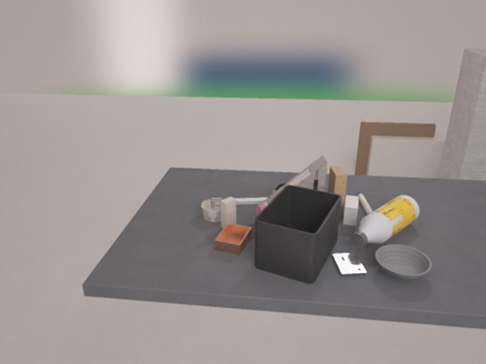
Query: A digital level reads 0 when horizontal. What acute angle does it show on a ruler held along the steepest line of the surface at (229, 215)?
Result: 90°
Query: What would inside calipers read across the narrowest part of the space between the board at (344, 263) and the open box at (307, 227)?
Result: 0.6 centimeters
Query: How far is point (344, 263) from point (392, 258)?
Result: 9.9 centimeters
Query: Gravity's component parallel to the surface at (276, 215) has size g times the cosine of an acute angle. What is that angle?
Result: 0°
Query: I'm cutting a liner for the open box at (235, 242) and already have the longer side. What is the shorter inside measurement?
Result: 4.9 centimeters
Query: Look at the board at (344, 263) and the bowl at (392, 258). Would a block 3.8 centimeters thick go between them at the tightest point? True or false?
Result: False
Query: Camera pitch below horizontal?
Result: 25°
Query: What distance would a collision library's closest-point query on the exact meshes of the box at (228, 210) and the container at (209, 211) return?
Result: 1.8 centimeters
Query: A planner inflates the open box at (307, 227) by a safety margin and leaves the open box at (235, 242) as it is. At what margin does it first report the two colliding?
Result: 4.0 centimeters
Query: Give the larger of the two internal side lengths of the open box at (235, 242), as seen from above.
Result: 6.6 centimeters
